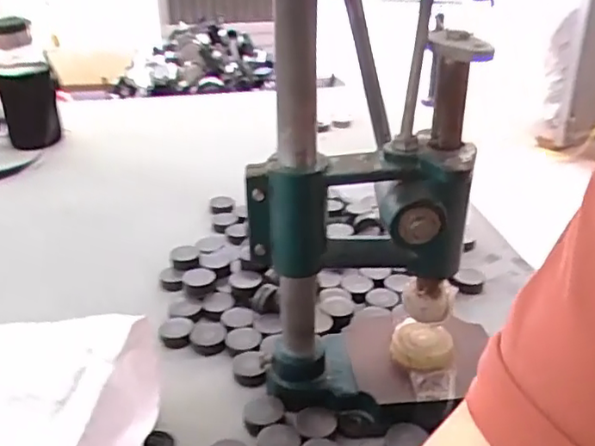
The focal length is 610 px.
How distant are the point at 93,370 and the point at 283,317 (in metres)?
0.145

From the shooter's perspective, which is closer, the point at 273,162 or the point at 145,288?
the point at 273,162

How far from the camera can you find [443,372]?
0.498 m

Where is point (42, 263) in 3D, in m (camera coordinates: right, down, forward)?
(-0.299, 0.047, 0.707)

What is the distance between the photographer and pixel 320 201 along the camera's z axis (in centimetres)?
43.9

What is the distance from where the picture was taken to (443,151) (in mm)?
418

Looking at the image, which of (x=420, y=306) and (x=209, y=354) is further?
(x=209, y=354)

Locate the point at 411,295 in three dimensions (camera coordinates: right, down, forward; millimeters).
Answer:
(90, 57, 483)

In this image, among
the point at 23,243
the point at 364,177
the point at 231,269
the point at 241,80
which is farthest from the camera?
the point at 241,80

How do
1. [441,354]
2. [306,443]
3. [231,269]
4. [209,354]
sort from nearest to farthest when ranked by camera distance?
[306,443], [441,354], [209,354], [231,269]

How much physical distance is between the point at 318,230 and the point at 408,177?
8.2cm

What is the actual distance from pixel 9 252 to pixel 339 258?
46.0cm

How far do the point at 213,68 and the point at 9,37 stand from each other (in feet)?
2.323

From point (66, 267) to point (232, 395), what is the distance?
29.5cm

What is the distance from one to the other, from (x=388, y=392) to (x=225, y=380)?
0.151 m

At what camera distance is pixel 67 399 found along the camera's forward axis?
0.401 meters

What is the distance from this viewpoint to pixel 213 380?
547mm

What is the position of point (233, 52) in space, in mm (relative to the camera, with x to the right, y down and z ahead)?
(-186, -496, 1772)

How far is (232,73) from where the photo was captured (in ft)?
5.209

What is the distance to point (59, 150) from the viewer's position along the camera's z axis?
39.44 inches

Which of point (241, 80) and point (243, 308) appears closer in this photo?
point (243, 308)

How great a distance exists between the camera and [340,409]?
1.609 ft

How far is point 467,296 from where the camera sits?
0.653 m
